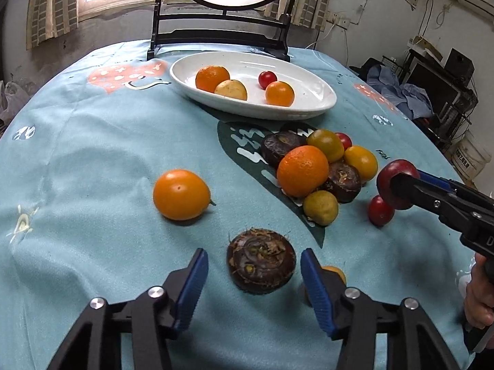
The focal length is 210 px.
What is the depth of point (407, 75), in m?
1.079
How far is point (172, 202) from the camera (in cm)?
12.5
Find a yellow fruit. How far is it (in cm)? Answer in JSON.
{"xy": [321, 207], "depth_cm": 15.3}
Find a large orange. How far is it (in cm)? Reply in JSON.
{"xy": [303, 168], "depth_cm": 15.3}
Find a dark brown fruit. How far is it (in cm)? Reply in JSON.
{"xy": [260, 256], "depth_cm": 11.9}
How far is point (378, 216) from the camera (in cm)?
16.8
